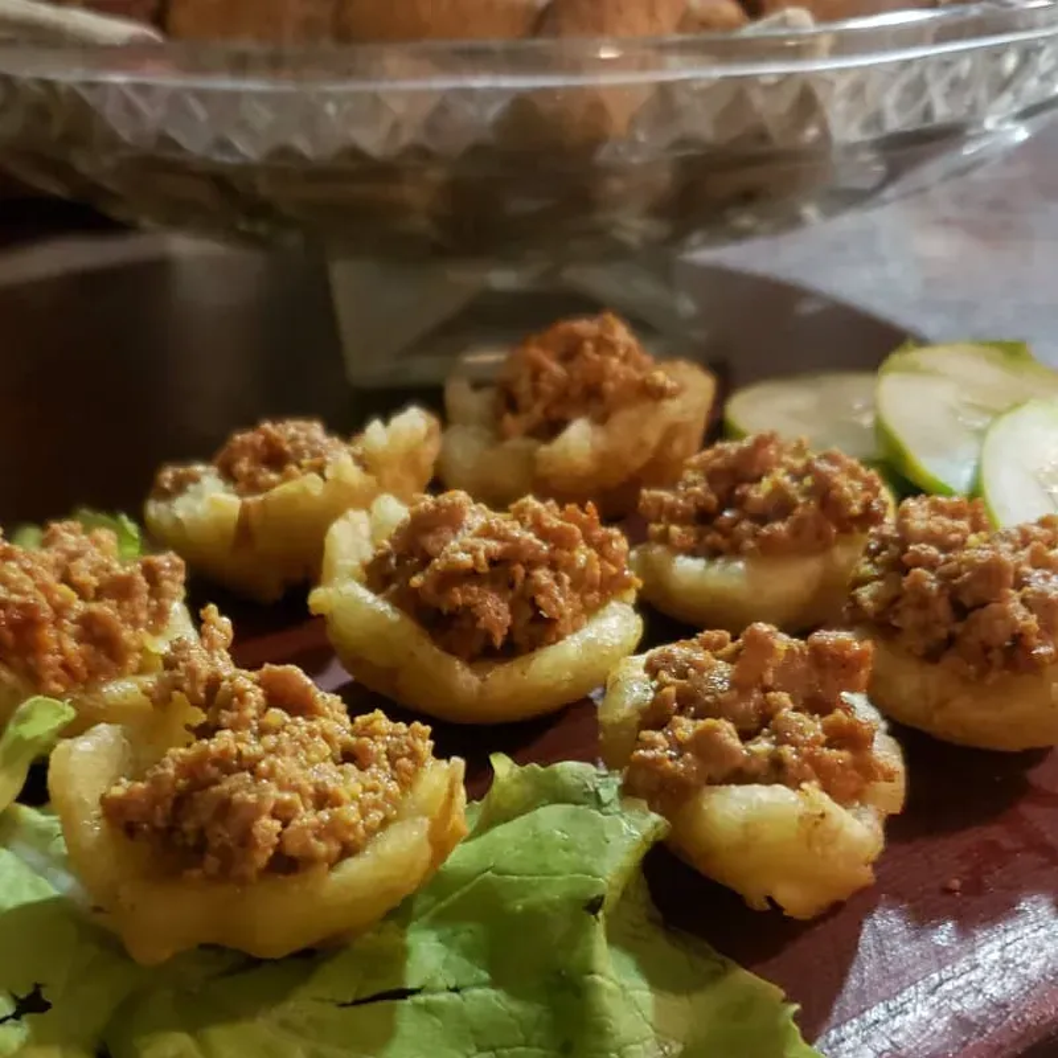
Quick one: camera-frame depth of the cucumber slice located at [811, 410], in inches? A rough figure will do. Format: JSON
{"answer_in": 19}
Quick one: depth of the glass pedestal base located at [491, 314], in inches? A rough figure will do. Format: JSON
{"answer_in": 21}
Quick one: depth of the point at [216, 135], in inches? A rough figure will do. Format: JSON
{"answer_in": 19}
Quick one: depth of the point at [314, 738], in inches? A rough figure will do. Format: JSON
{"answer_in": 13}
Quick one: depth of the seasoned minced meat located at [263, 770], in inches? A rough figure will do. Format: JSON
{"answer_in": 13}
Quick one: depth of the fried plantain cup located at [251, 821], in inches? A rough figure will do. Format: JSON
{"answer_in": 13}
